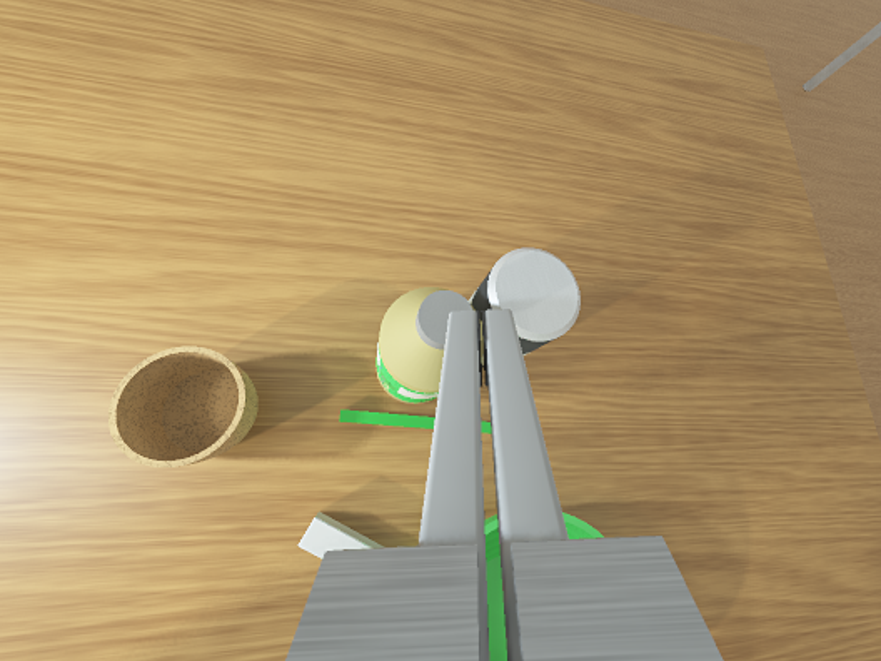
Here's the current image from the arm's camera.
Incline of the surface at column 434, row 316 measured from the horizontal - 0°
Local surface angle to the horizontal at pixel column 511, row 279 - 0°
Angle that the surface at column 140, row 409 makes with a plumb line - 4°
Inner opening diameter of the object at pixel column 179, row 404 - 66 mm
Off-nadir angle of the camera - 16°
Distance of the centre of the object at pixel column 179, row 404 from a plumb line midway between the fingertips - 150 mm
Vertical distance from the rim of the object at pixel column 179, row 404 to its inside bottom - 52 mm
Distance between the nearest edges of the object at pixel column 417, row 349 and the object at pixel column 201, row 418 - 85 mm
